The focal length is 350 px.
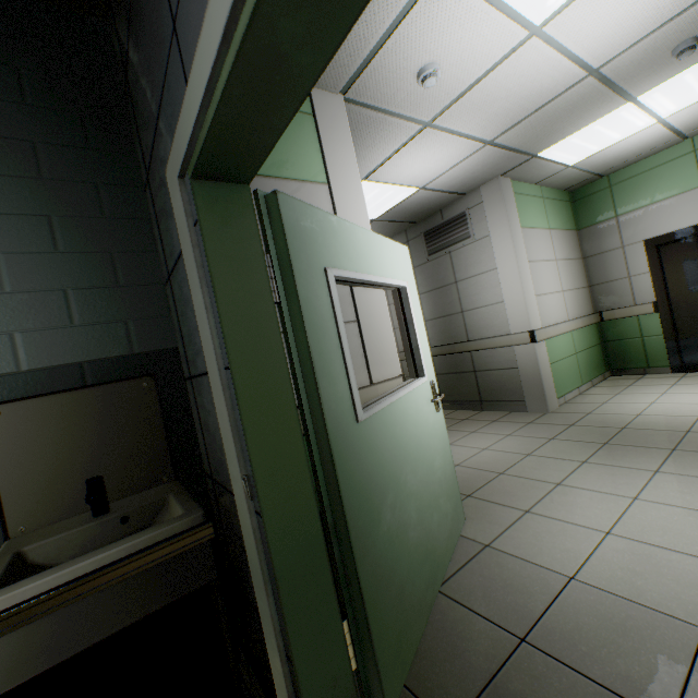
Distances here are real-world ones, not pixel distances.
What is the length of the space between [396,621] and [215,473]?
1.00 metres

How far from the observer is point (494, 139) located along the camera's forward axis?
148 inches

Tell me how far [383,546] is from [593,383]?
5.68 m

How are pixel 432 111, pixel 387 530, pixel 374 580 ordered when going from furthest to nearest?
pixel 432 111, pixel 387 530, pixel 374 580

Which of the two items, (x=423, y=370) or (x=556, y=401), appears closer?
(x=423, y=370)

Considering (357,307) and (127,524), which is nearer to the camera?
(127,524)

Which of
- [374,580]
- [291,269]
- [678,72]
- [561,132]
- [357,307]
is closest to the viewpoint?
[291,269]

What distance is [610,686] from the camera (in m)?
1.29

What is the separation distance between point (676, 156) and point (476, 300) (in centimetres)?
341

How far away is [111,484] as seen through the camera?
5.02 feet

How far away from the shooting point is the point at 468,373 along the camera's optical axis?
18.7 ft

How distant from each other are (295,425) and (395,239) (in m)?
5.84

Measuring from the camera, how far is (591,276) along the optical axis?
239 inches

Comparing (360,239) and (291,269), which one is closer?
(291,269)

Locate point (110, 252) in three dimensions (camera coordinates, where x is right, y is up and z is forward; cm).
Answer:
(-113, 46, 165)

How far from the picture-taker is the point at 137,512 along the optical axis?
139cm

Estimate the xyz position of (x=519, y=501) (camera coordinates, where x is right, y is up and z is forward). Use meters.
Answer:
(1.31, -1.17, 2.69)

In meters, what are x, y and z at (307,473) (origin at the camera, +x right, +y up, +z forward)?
(-0.15, -0.44, 1.23)

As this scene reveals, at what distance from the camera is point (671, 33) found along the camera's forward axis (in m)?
2.71

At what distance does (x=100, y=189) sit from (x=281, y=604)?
6.34 ft

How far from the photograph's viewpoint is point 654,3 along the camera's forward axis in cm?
239

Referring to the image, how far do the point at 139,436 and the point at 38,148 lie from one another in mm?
1355

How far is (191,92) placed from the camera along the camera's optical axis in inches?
35.9
